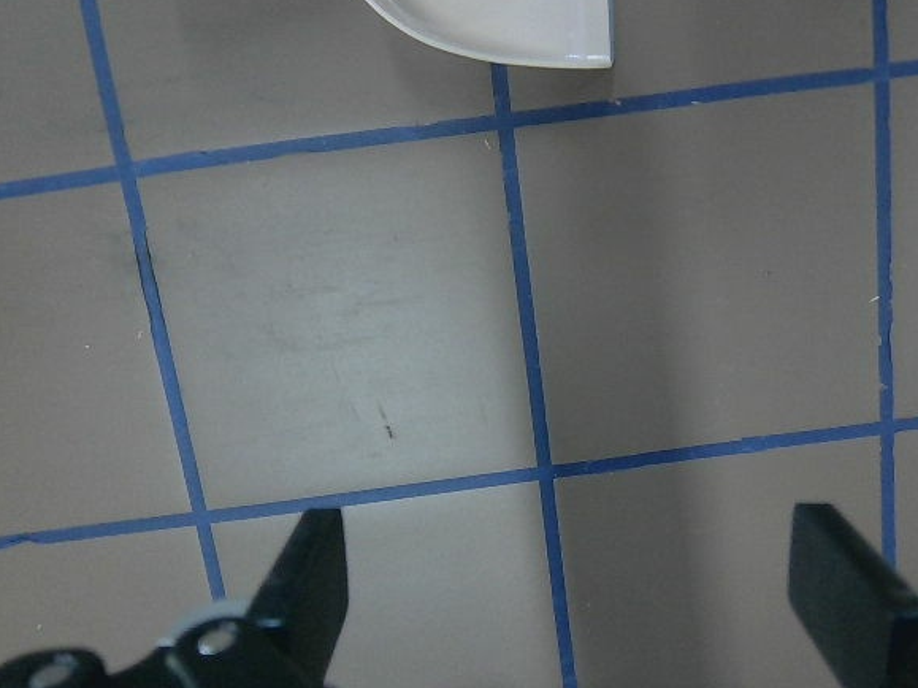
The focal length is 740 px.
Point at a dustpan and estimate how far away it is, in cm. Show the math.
Position in the image: (487, 2)
Endpoints: (374, 11), (612, 11)
Size in pixels = 612 − 374 = 238 px
Real size ≈ 14.4 cm
Depth = focal length × real size ÷ size in pixels = 740 × 14.4 ÷ 238 = 44.8 cm
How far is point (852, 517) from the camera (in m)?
0.528
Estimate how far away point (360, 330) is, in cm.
48.7
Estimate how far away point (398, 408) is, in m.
0.500
